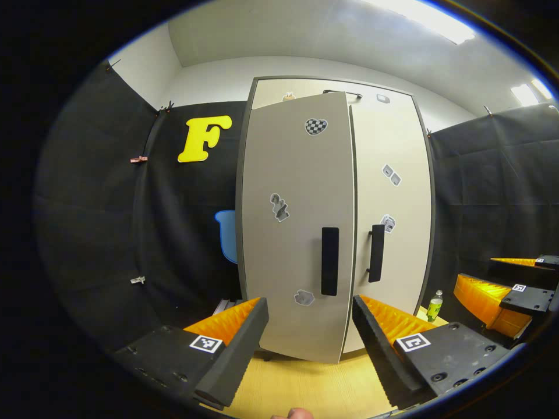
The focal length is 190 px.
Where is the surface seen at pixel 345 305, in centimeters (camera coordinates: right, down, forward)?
(11.8, 21.1, 29.8)

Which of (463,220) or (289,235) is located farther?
(463,220)

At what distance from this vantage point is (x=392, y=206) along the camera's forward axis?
318 mm

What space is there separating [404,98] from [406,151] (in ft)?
1.086

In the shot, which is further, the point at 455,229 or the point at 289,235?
the point at 455,229

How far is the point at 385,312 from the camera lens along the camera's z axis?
0.093 m

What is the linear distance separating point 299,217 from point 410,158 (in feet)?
1.010

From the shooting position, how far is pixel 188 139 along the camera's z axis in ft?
3.032

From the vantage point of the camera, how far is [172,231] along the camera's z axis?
87.8cm

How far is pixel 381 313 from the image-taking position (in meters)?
0.093

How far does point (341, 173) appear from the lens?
0.304 m

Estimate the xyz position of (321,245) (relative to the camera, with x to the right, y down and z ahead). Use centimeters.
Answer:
(7.6, 7.6, 32.6)

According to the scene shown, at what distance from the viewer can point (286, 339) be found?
0.372 meters

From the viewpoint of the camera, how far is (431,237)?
360 millimetres

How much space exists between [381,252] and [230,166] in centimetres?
87.6

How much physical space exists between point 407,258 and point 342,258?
17.9cm

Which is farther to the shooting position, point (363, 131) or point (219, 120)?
point (219, 120)

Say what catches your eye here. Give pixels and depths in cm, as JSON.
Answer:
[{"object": "shoe cabinet", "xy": [339, 96], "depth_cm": 30.2}, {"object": "green bottle", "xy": [433, 305], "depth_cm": 48.6}]
